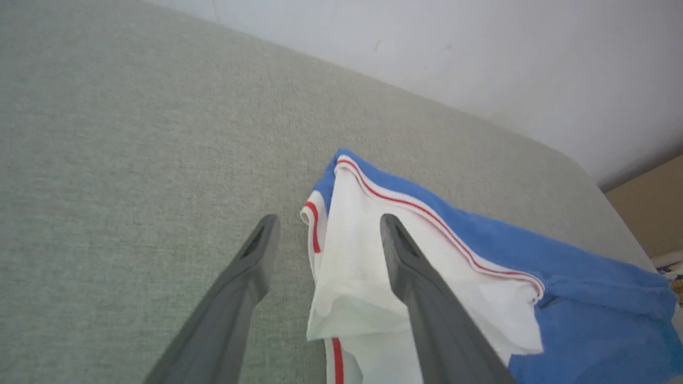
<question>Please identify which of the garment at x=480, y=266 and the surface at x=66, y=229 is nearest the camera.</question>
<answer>The surface at x=66, y=229.</answer>
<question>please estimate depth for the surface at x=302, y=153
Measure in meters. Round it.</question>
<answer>~0.20 meters.</answer>
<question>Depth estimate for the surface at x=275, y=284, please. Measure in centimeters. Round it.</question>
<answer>~14 centimeters.</answer>
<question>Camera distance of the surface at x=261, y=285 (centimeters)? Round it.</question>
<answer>~8 centimeters.</answer>
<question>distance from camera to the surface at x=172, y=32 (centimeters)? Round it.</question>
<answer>~24 centimeters.</answer>
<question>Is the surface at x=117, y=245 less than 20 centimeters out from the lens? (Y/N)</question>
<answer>Y.</answer>
